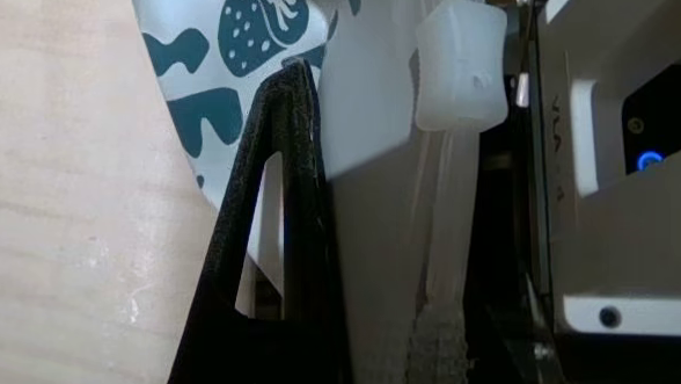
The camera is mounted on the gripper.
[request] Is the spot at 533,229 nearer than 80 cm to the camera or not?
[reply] yes
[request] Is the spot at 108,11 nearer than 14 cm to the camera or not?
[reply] no
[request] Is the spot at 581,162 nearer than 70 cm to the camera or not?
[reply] yes
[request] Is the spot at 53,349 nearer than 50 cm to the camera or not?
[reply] yes
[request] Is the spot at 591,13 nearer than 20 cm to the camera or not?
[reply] no
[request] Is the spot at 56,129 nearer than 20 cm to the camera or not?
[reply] no
